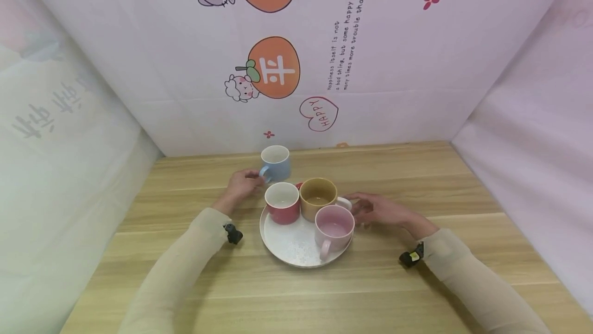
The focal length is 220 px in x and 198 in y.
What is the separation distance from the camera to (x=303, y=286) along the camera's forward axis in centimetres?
46.4

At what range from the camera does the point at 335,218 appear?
0.48 m

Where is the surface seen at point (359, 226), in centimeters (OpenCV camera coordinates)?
(17.4, 16.9, 55.9)

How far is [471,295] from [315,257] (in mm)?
274

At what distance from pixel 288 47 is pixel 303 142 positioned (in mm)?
326

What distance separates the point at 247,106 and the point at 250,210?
322 mm

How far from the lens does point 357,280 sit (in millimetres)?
466

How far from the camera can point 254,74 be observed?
0.54 metres

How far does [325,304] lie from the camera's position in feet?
1.45

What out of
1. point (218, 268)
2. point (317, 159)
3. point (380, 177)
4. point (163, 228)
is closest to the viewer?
point (218, 268)

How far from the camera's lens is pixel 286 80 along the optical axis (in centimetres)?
55.7

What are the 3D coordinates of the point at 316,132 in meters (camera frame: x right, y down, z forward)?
(0.080, -0.122, 0.702)

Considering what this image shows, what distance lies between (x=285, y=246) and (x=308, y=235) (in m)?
0.07

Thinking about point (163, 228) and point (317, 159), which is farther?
point (317, 159)

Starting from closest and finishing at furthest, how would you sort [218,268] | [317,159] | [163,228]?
[218,268] → [163,228] → [317,159]

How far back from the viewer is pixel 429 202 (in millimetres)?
587

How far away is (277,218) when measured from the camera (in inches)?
21.24

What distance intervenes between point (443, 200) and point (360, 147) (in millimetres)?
299

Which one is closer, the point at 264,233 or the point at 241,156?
the point at 264,233

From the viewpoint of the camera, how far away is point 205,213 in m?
0.45

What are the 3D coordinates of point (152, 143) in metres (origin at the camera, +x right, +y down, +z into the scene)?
(-0.470, -0.088, 0.749)

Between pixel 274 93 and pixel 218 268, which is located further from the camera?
pixel 274 93

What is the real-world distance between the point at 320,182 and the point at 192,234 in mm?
289
